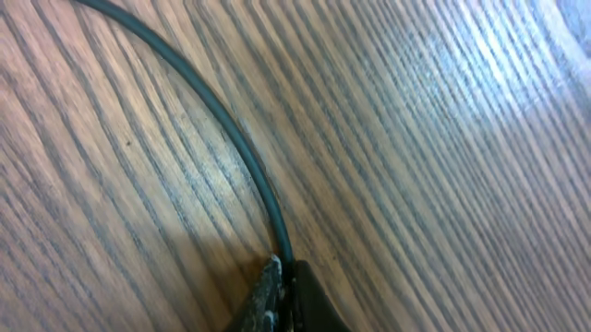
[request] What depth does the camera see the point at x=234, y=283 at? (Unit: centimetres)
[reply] ~10.2 centimetres.
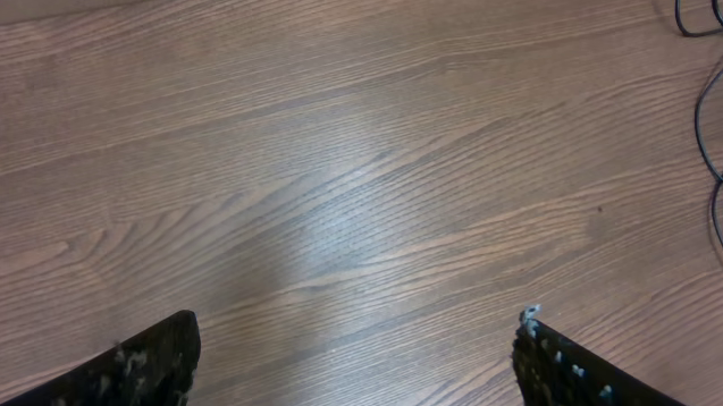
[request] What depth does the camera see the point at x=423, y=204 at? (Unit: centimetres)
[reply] ~45.7 centimetres.
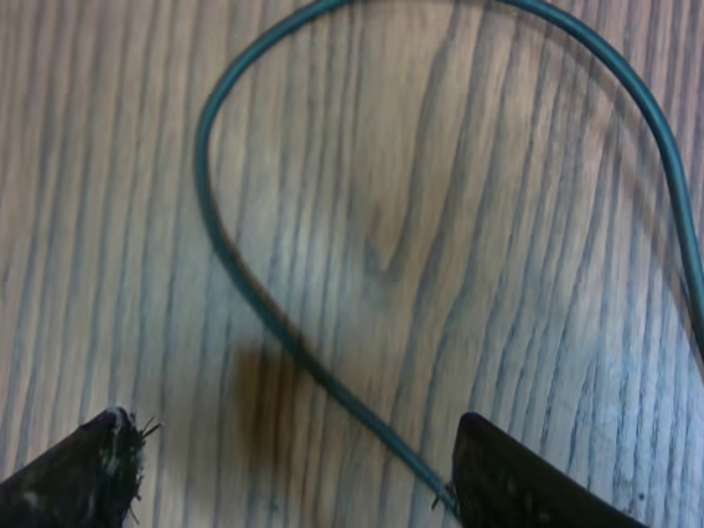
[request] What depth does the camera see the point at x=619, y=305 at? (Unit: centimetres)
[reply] ~15.5 centimetres.
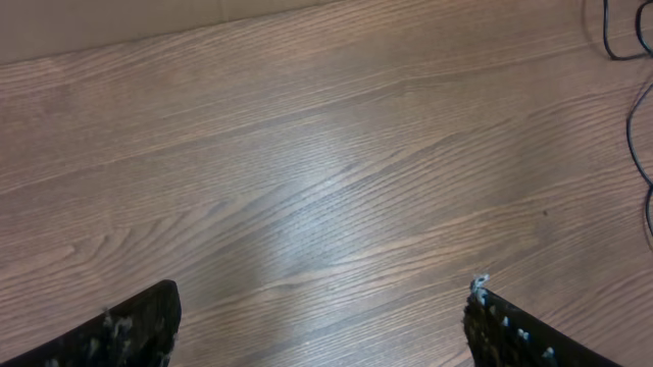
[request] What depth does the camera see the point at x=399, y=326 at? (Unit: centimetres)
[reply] ~43.4 centimetres.
